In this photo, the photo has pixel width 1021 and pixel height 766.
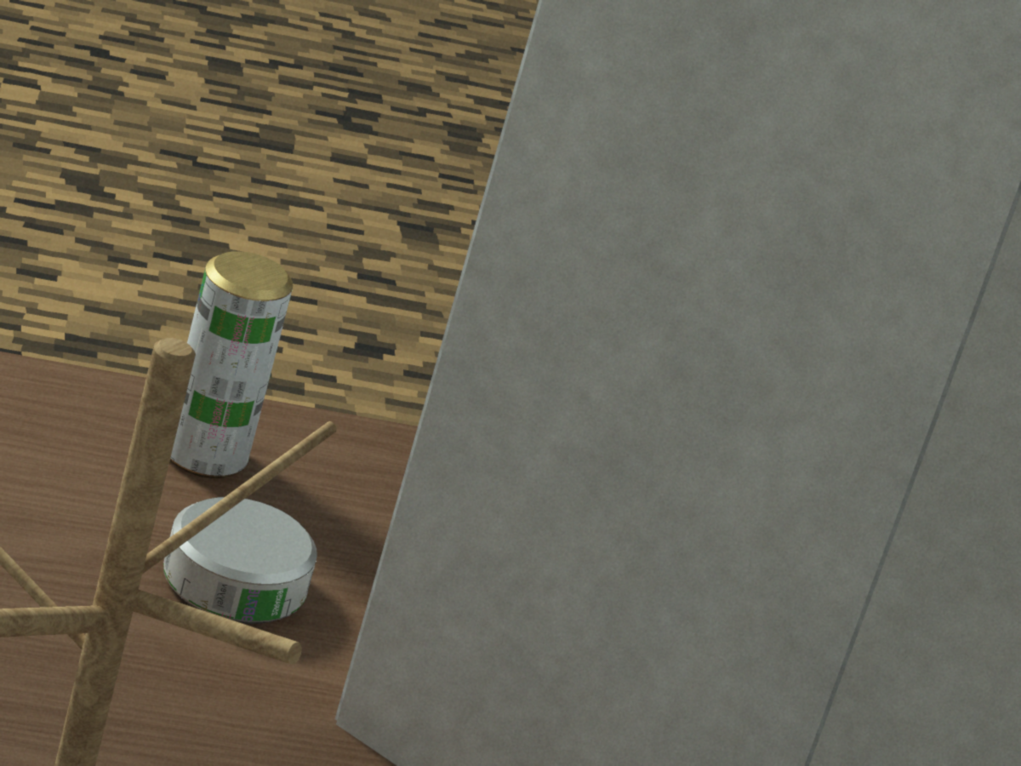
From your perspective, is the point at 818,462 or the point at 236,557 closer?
the point at 818,462

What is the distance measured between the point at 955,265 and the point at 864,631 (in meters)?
0.194

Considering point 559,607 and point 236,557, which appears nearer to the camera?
point 559,607

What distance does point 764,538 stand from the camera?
1701 millimetres

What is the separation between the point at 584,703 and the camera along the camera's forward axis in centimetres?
179.8

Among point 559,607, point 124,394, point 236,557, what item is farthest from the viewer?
point 124,394

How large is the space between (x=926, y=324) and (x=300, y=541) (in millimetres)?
507

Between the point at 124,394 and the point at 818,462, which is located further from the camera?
the point at 124,394

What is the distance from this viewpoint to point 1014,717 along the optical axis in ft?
5.463

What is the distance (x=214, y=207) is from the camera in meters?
4.217

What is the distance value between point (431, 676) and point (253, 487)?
272mm

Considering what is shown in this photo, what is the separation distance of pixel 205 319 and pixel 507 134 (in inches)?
14.72

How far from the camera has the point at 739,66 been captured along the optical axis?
5.360ft

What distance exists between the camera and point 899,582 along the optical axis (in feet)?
5.423

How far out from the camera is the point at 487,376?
177.6 cm

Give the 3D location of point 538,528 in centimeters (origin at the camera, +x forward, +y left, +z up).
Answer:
(178.4, -1.4, -7.6)

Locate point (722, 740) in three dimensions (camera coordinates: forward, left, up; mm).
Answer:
(1751, -108, -182)

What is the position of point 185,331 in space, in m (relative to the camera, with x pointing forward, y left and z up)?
(3.938, 0.373, 0.059)

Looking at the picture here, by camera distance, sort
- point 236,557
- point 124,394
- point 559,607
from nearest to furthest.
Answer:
point 559,607 < point 236,557 < point 124,394

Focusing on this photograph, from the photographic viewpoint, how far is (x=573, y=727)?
1.806 m

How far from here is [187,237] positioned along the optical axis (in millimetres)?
4132

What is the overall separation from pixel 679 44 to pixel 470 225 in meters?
2.703

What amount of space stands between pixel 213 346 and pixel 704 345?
446mm
